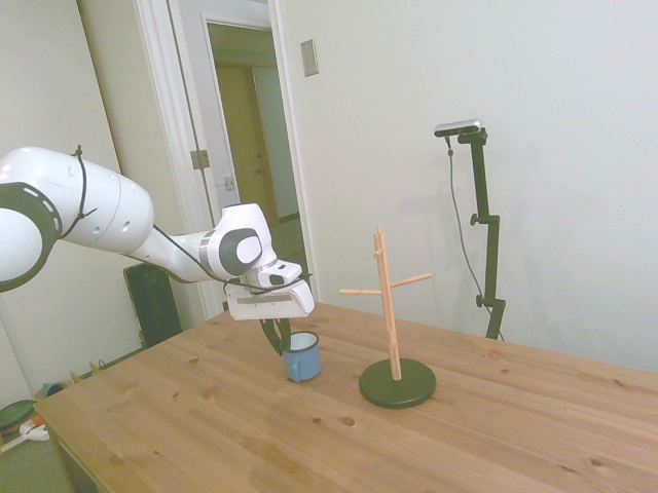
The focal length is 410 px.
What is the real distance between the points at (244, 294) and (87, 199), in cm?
42.9
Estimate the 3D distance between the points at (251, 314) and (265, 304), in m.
0.050
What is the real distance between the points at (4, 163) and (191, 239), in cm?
33.3
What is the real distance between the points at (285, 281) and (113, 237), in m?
0.344
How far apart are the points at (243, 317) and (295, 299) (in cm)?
15.0
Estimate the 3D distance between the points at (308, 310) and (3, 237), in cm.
54.2
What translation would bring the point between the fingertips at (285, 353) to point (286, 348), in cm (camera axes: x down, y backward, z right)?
-1.7, 2.1, 0.4
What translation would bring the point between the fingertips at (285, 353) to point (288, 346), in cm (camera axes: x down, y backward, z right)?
-2.0, 1.7, 0.9
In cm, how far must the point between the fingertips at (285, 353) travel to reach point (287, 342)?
3.9
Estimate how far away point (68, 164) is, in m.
0.487
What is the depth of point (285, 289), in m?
0.821
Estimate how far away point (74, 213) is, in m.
0.489
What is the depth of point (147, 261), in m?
0.718
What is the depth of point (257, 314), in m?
0.882
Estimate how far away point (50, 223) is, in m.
0.429
